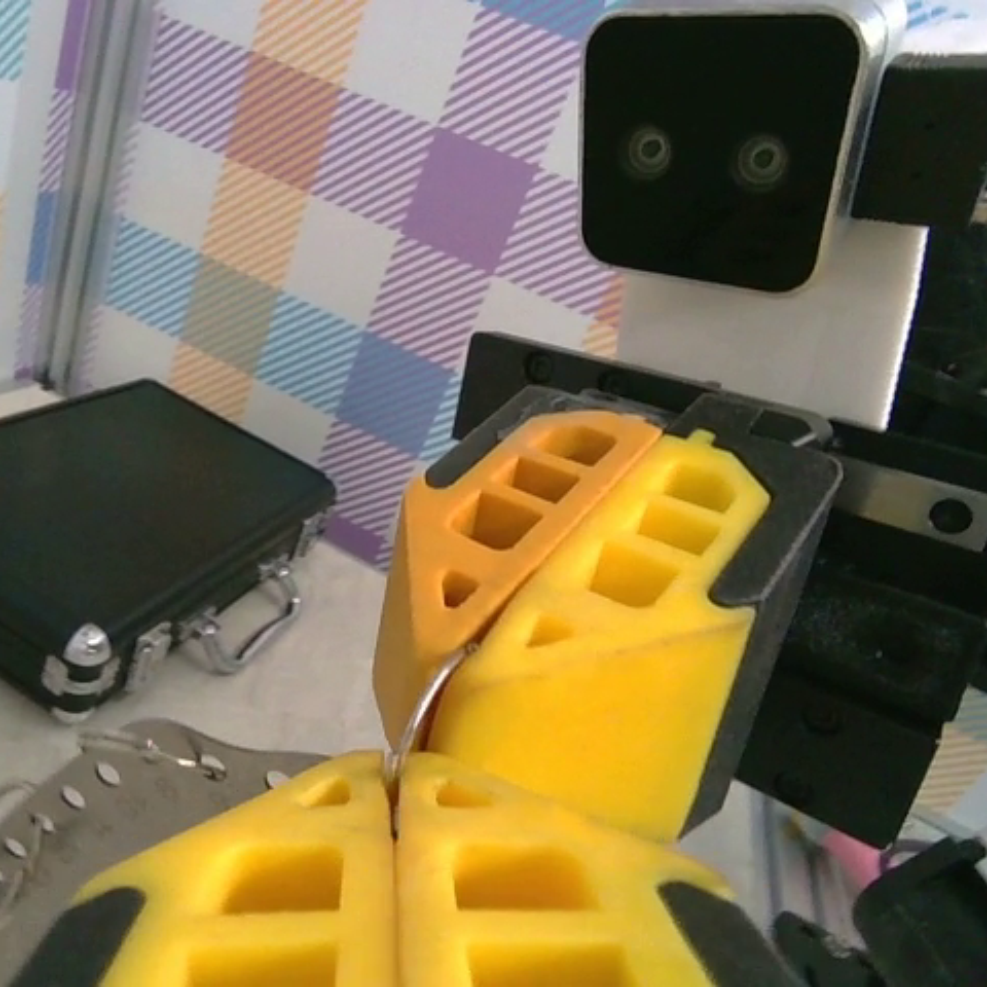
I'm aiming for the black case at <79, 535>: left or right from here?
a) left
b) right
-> a
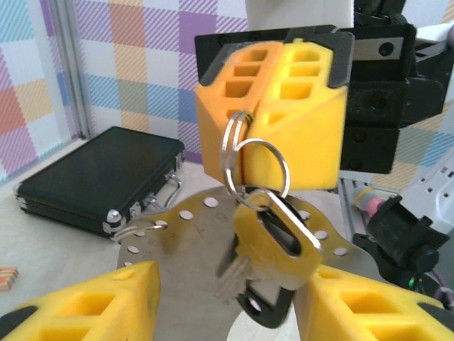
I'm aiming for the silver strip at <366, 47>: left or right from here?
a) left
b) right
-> b
